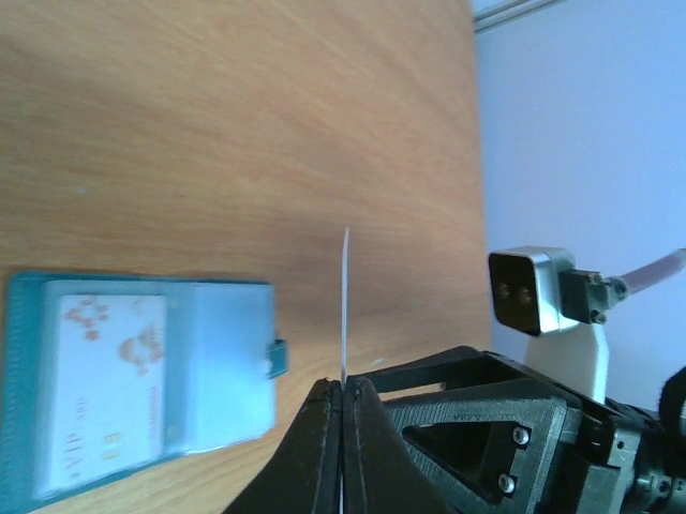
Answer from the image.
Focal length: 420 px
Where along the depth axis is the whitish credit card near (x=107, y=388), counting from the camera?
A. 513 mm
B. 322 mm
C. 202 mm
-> C
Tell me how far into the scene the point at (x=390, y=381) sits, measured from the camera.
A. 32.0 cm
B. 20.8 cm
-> B
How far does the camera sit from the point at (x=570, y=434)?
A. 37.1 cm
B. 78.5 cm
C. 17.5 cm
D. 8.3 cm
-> C
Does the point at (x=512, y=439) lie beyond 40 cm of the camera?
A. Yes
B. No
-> B
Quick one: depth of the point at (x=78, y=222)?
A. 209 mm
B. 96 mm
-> A
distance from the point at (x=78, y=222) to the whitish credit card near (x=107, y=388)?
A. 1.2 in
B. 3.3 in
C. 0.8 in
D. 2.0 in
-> B
